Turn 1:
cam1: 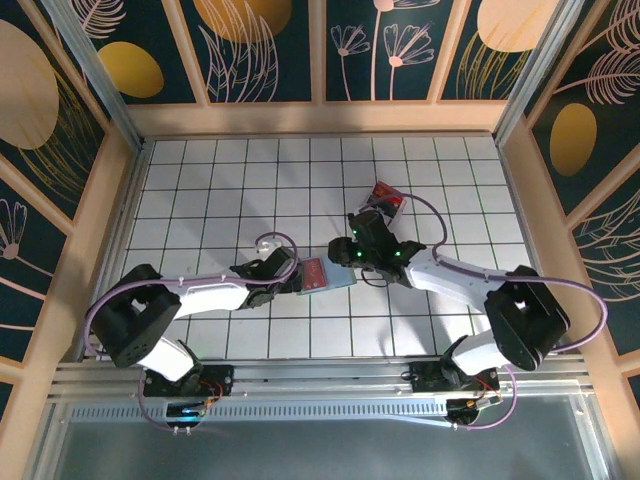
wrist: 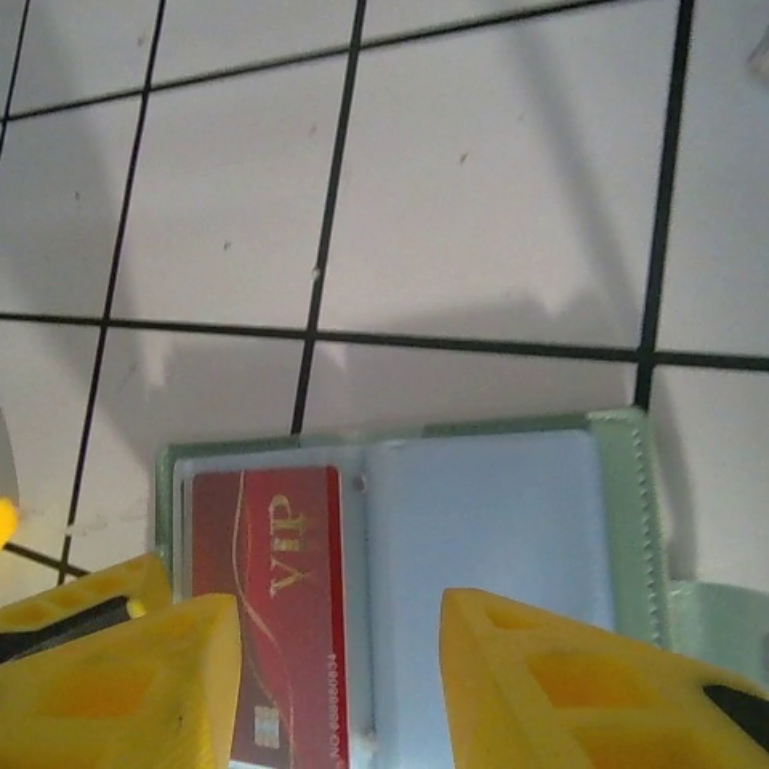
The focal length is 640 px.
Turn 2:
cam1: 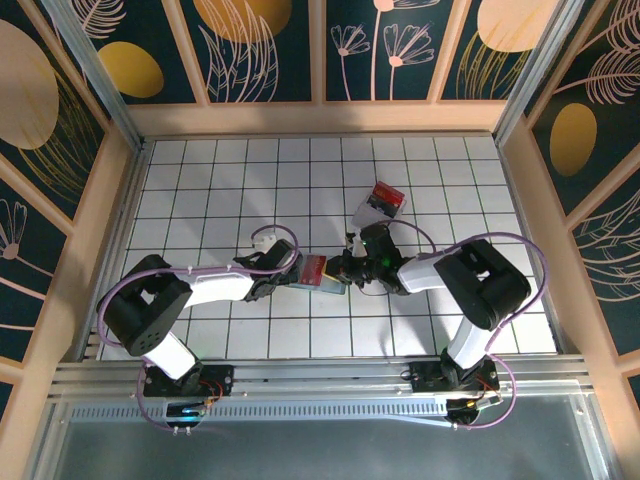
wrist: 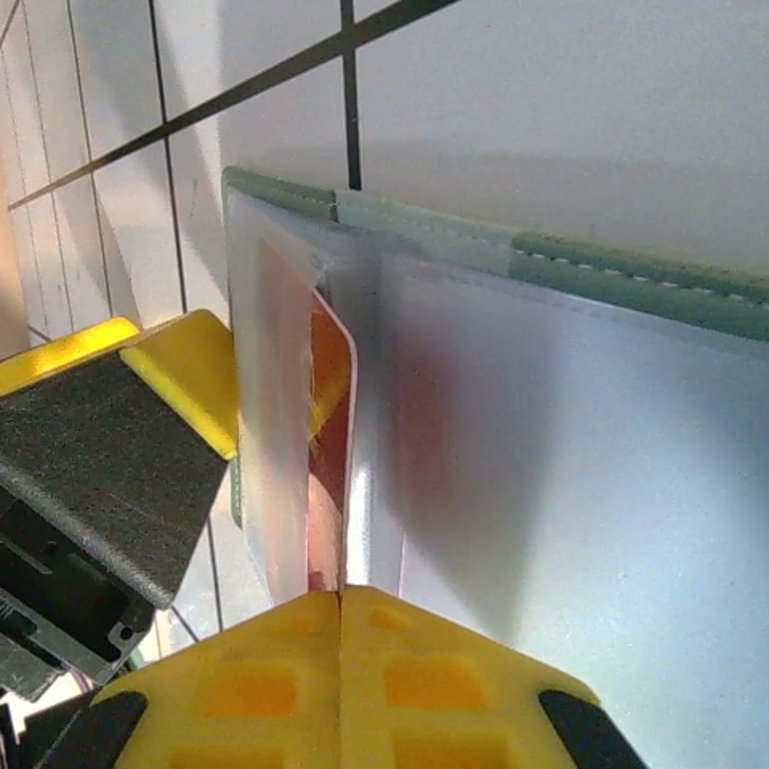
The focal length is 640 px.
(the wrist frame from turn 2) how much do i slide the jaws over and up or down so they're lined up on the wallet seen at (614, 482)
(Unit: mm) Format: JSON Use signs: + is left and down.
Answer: {"left_mm": -36, "down_mm": -25}
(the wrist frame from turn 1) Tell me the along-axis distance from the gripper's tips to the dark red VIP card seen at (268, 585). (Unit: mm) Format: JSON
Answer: {"result_mm": 76}
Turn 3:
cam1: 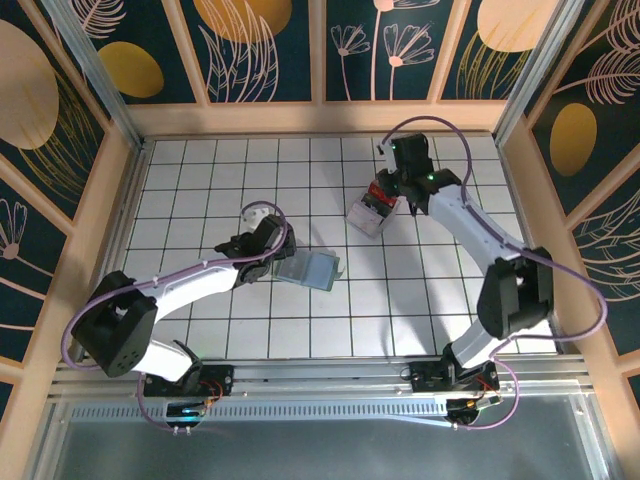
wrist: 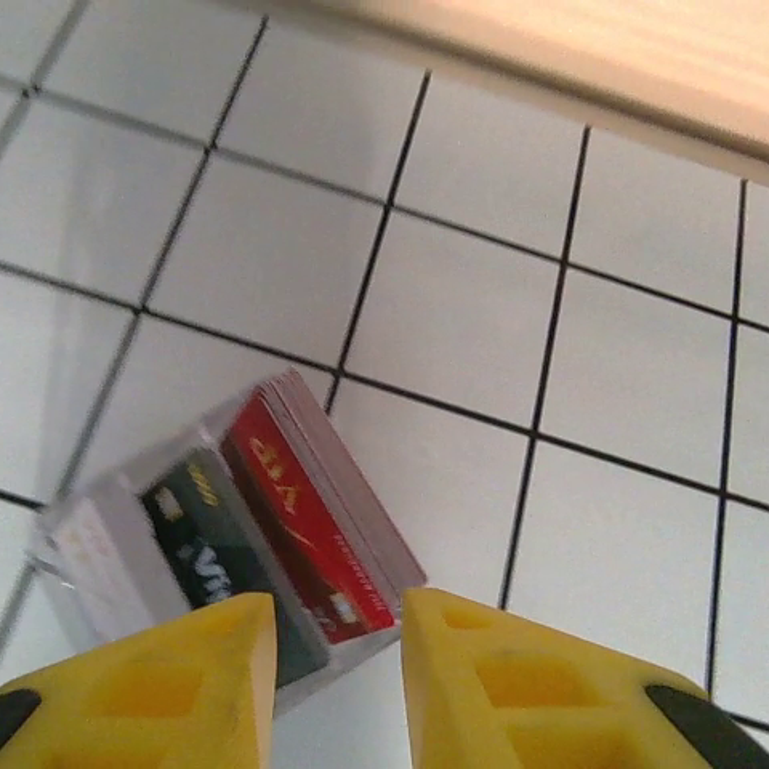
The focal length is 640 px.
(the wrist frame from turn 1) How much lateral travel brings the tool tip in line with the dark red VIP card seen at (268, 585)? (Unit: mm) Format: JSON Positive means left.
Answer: {"left_mm": 19}
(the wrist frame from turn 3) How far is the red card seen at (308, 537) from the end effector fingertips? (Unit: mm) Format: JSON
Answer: {"result_mm": 119}
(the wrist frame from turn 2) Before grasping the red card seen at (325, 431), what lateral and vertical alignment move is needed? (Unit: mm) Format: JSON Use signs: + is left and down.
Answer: {"left_mm": 2, "down_mm": -16}
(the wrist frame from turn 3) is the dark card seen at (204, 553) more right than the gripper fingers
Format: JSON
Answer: {"result": false}
